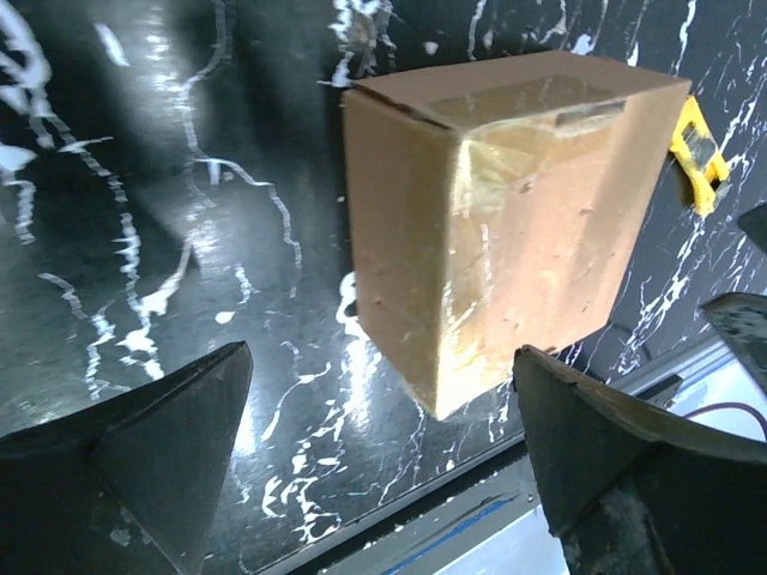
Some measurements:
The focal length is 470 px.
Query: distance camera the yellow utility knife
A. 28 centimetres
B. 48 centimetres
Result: A. 28 centimetres
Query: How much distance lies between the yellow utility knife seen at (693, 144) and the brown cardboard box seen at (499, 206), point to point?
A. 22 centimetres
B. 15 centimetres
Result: A. 22 centimetres
